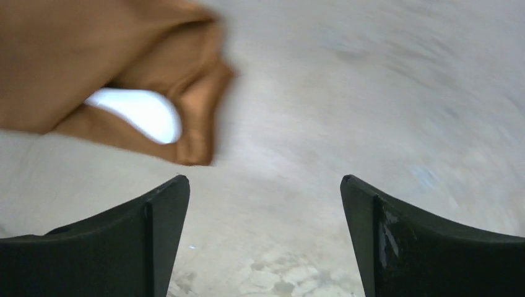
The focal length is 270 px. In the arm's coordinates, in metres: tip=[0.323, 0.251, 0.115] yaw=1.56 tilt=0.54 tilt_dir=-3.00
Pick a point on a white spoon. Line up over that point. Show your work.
White spoon: at (141, 106)
Going straight down, the gripper lands at: (275, 129)
Gap right in the picture ≈ -0.115 m
Gap up in the picture ≈ 0.023 m
Picture right, in the arm's axes = (cos(yaw), sin(yaw)) = (cos(1.56), sin(1.56)) = (0.011, 1.000)
Picture up, in the arm's axes = (-sin(yaw), cos(yaw)) = (-1.000, 0.011)
Move = gap right · picture right + gap up · picture up = -0.115 · (0.011, 1.000) + 0.023 · (-1.000, 0.011) = (-0.024, -0.115) m
Target = tip + move = (0.323, 0.251) + (-0.024, -0.115) = (0.299, 0.136) m
Distance to move = √((-0.024)² + (-0.115)²) = 0.117 m
Lined up already (within 0.02 m)? 0.117 ≥ 0.02, so no
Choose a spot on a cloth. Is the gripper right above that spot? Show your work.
Cloth: at (82, 46)
Going straight down, the gripper lands at: (275, 129)
Gap right in the picture ≈ -0.149 m
Gap up in the picture ≈ 0.071 m
Picture right, in the arm's axes = (cos(yaw), sin(yaw)) = (cos(1.56), sin(1.56)) = (0.011, 1.000)
Picture up, in the arm's axes = (-sin(yaw), cos(yaw)) = (-1.000, 0.011)
Move = gap right · picture right + gap up · picture up = -0.149 · (0.011, 1.000) + 0.071 · (-1.000, 0.011) = (-0.073, -0.148) m
Target = tip + move = (0.323, 0.251) + (-0.073, -0.148) = (0.250, 0.103) m
Distance to move = √((-0.073)² + (-0.148)²) = 0.165 m
Lined up (within 0.02 m)? 0.165 ≥ 0.02, so no
